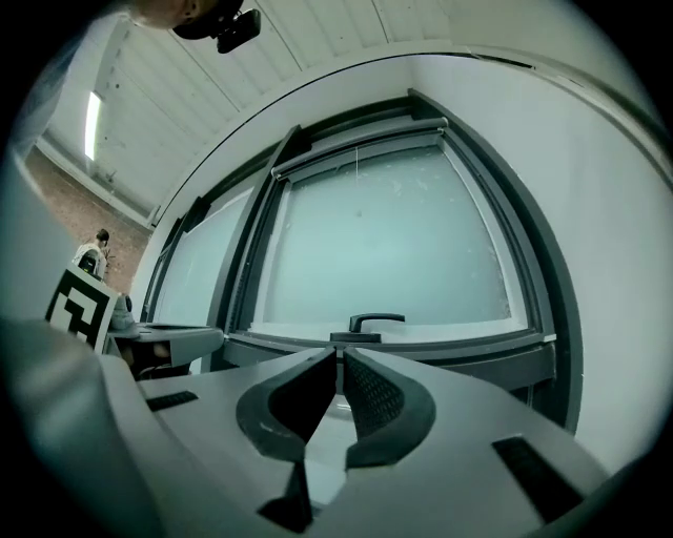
Range to the spot at pixel x=443, y=207?
=> About 40.5 cm
Between the spot at pixel x=451, y=188 and the handle at x=368, y=316, which is at greater depth?
=> The spot at pixel x=451, y=188
which of the spot at pixel x=198, y=215 and the spot at pixel x=425, y=153 does the camera see from farther away
=> The spot at pixel x=198, y=215
